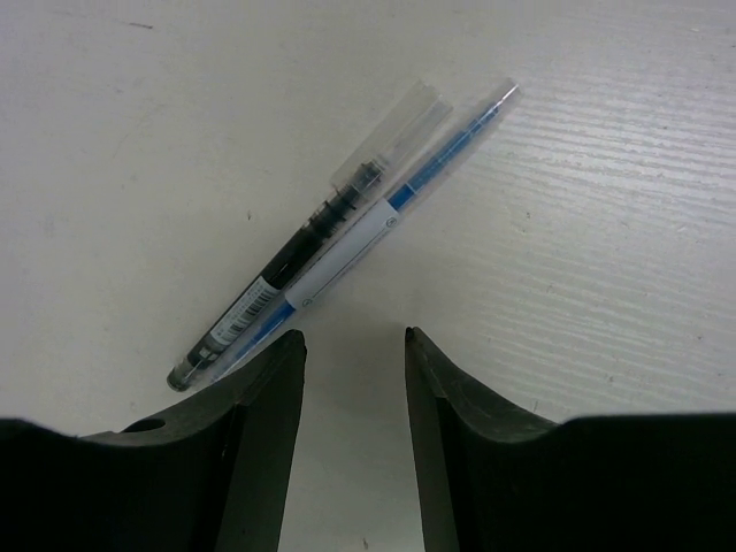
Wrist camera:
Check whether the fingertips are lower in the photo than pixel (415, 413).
No.

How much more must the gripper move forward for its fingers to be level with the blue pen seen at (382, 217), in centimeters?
3.4 cm along the approach axis.

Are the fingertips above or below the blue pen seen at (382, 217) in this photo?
The fingertips appear below the blue pen seen at (382, 217) in the photo.

